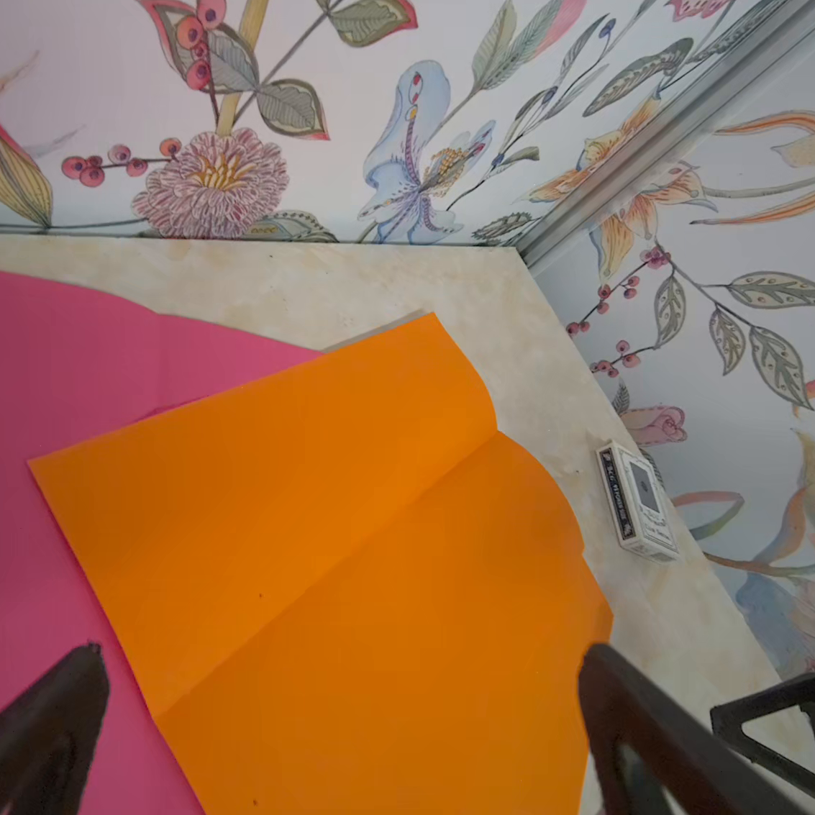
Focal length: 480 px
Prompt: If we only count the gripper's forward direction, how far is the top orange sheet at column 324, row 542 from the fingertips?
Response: 12.4 cm

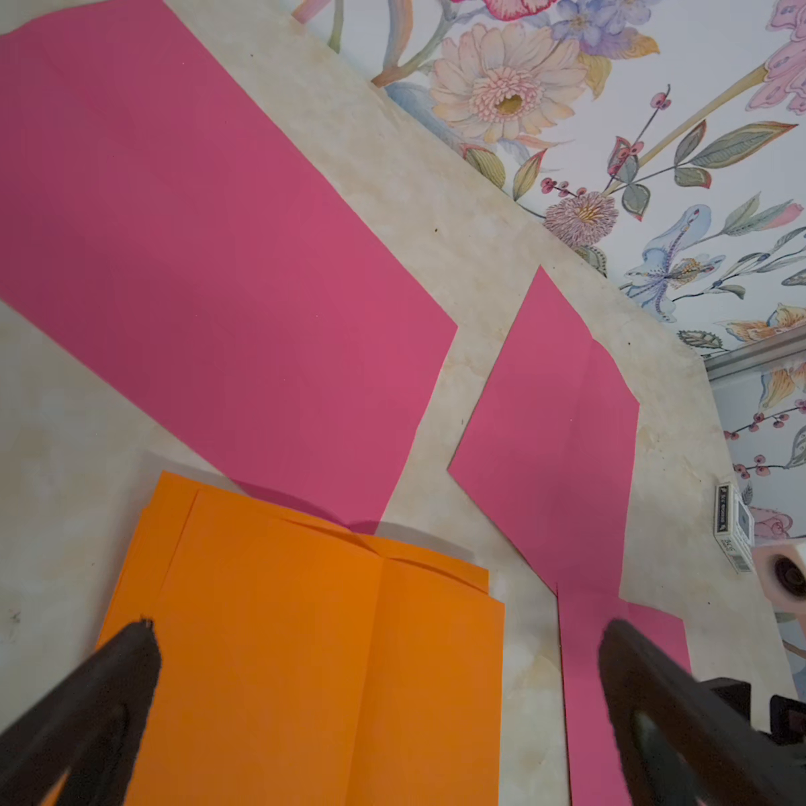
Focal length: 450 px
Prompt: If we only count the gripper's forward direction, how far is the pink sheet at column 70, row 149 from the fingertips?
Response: 18.9 cm

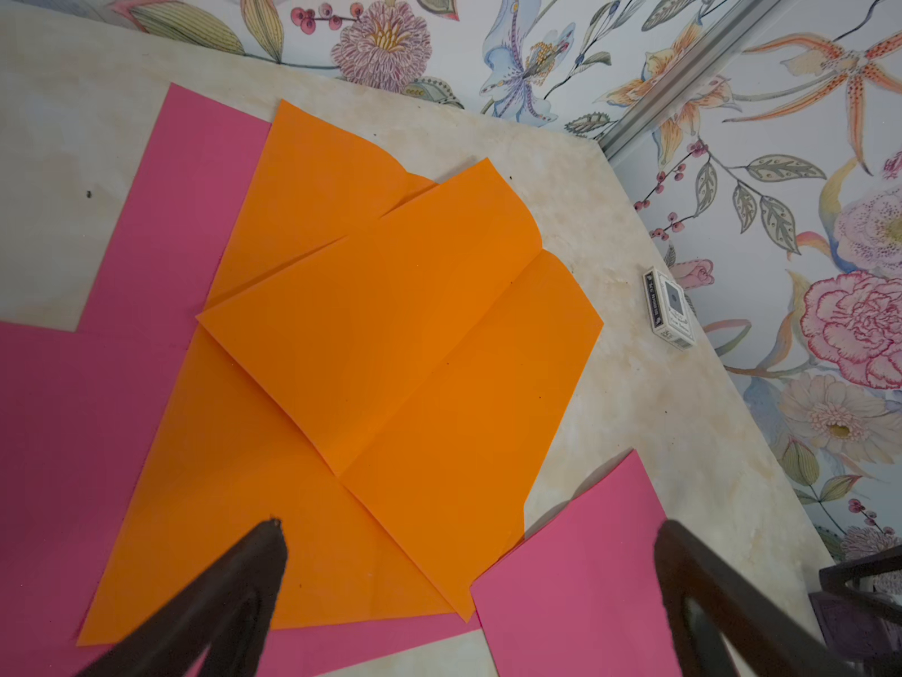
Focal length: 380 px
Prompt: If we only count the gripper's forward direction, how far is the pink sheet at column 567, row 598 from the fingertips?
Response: 8.5 cm

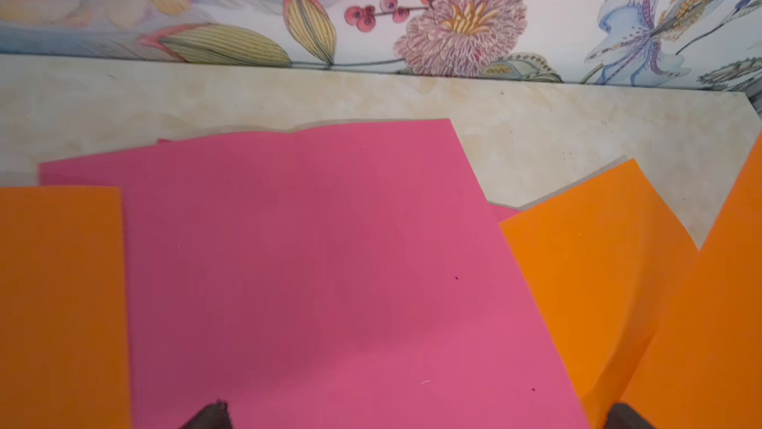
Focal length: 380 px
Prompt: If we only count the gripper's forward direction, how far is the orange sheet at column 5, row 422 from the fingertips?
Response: 1.9 cm

